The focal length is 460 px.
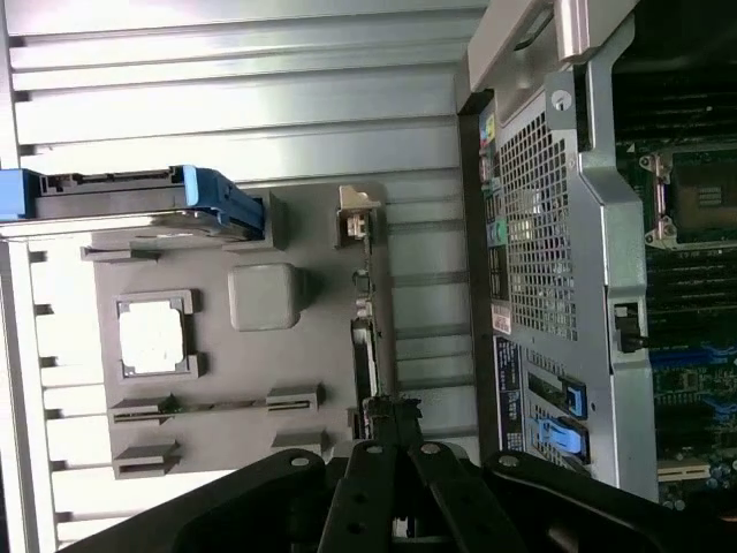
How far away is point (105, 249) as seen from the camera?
0.973 feet

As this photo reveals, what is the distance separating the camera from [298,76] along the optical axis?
33.8 cm

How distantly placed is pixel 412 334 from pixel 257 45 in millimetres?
247

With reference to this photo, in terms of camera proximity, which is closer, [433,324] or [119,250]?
[119,250]

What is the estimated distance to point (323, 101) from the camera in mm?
339

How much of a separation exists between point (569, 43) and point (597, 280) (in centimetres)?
9.7

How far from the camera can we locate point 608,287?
177 mm

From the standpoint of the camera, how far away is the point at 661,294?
328 mm

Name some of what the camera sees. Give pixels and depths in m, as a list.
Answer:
- gpu [363,346]: 0.267 m
- case wall [553,230]: 0.220 m

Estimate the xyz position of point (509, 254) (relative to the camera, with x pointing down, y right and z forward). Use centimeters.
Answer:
(-1.8, 8.9, 28.5)

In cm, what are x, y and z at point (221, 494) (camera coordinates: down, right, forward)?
(4.1, -2.8, 8.6)

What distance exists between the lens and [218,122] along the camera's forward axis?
1.111 ft

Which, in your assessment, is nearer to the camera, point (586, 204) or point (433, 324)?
point (586, 204)

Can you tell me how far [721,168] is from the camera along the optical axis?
327mm

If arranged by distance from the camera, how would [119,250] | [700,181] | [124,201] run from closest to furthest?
1. [124,201]
2. [119,250]
3. [700,181]

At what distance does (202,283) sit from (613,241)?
0.271m

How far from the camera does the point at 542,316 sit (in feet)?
0.795

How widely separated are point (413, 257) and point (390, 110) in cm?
11.2
